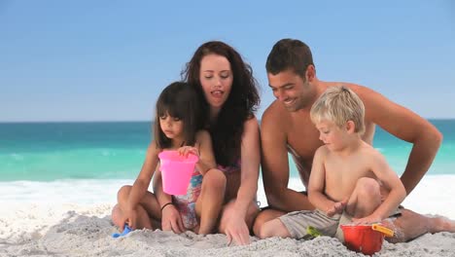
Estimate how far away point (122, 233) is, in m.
3.119
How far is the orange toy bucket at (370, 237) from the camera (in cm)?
261.7
